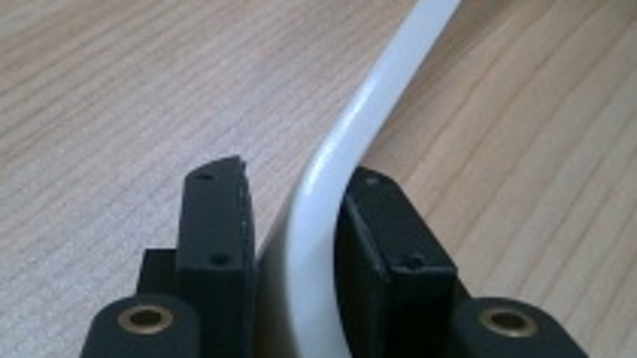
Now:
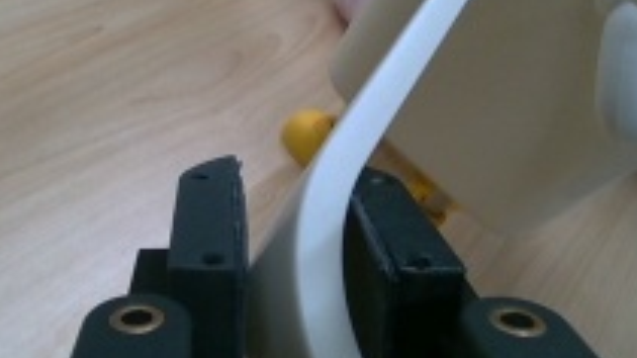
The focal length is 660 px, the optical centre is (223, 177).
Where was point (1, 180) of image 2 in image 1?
out of view
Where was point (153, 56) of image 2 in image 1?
out of view
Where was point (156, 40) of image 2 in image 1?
out of view
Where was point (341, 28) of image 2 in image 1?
out of view
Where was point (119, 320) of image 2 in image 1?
on the gripper
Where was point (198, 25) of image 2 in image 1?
out of view
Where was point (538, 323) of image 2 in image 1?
on the gripper
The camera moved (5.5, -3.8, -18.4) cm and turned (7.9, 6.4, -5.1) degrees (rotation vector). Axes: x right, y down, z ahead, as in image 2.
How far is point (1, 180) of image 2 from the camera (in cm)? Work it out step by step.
Same point in image 1: out of view, so can't triangulate
Estimated depth ≈ 32.7 cm
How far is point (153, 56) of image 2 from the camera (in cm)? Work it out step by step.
Same point in image 1: out of view, so can't triangulate
Estimated depth ≈ 41.7 cm
